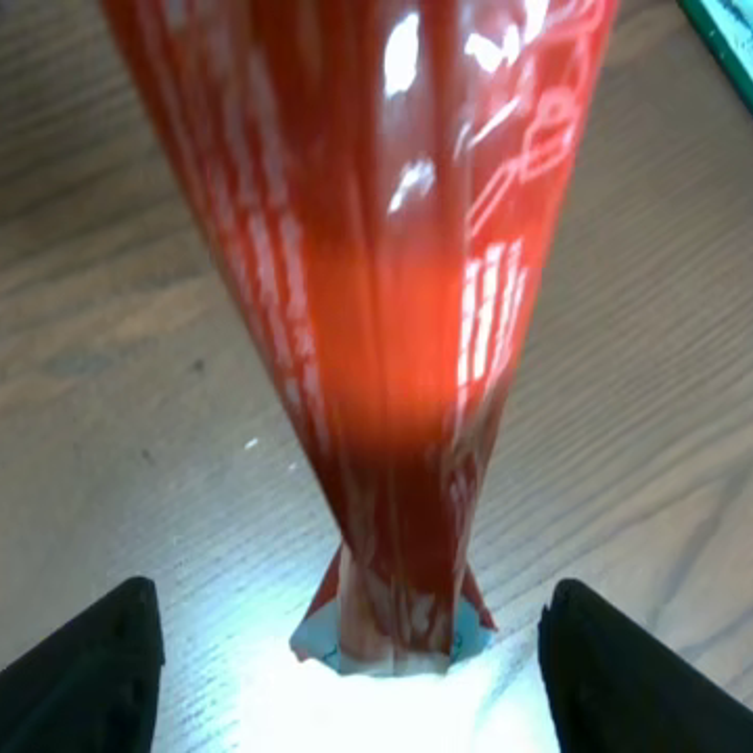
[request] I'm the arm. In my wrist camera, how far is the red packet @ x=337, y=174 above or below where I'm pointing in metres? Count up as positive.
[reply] 0.064
